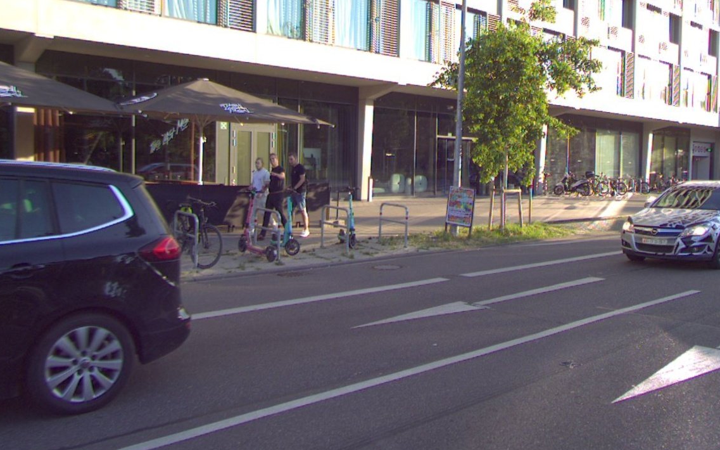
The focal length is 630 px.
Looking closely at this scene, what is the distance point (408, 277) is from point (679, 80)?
33.1 m

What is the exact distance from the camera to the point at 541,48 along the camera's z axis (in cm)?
1522

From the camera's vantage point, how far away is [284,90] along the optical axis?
21725 mm

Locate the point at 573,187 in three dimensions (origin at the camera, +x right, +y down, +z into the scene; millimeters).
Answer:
(10745, -1822, 31023)

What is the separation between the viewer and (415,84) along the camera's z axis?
2349 centimetres

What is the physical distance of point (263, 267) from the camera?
10.7 metres

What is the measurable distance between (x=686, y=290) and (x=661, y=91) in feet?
99.6

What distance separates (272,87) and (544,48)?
387 inches

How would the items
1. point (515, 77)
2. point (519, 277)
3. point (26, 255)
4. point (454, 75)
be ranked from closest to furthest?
point (26, 255)
point (519, 277)
point (515, 77)
point (454, 75)

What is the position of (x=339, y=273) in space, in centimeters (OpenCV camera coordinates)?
(-32, 74, 1017)

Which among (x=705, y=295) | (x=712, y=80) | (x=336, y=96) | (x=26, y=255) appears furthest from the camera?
(x=712, y=80)

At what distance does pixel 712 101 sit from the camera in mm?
39321

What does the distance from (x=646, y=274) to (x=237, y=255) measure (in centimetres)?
699

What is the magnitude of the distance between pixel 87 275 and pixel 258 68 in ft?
55.2

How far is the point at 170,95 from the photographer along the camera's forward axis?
14340mm

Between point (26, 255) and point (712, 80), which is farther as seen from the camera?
point (712, 80)

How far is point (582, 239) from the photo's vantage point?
15052 millimetres

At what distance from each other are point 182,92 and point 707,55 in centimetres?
3604

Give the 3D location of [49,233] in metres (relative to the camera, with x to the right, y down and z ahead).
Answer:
(-1.99, 0.05, 4.18)

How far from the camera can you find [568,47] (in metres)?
15.1

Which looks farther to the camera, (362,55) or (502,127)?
(362,55)

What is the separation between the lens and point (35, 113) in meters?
18.8
